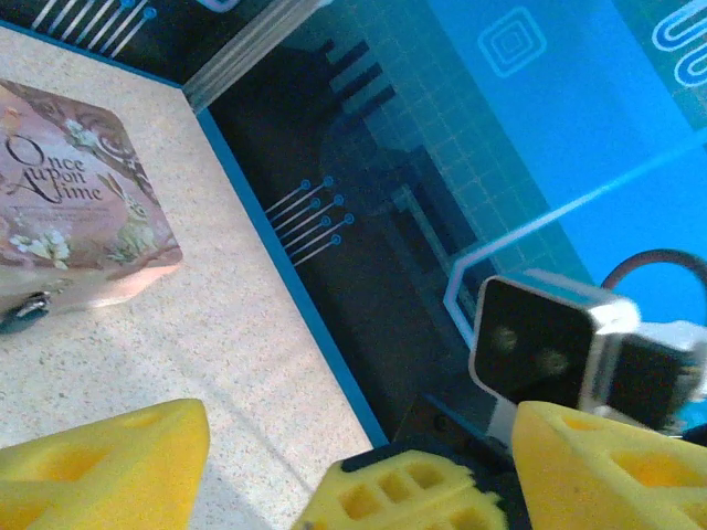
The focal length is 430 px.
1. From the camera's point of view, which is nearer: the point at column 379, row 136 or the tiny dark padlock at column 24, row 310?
the tiny dark padlock at column 24, row 310
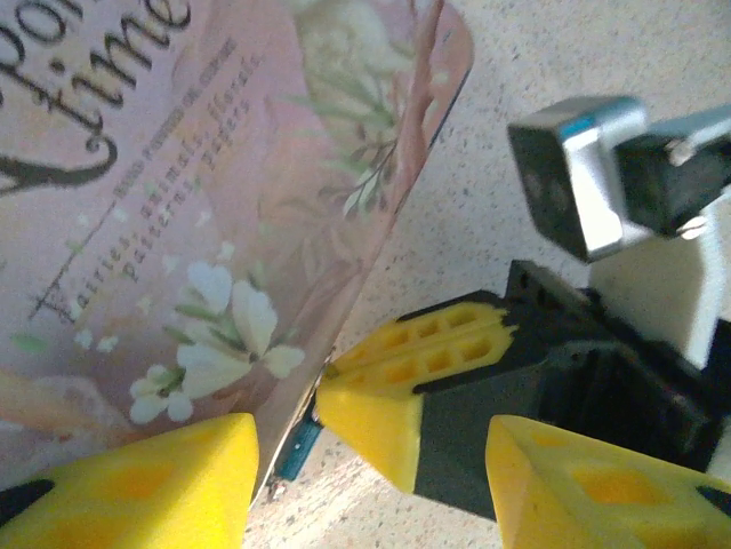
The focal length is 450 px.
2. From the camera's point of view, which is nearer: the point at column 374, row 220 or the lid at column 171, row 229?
the lid at column 171, row 229
